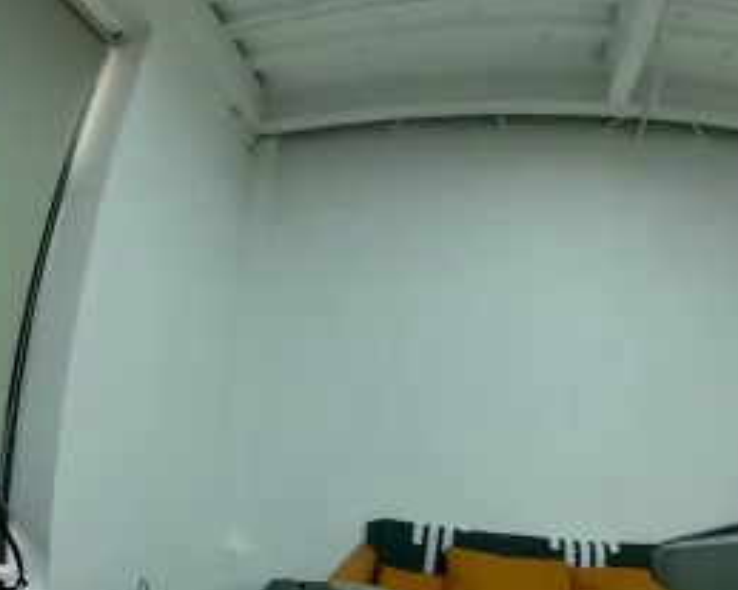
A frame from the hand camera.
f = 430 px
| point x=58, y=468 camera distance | 1.04 meters |
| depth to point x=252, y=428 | 2.02 meters |
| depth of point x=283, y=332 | 2.16 meters |
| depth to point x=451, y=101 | 2.21 meters |
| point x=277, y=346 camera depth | 2.14 meters |
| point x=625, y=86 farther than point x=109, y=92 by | 0.45 meters |
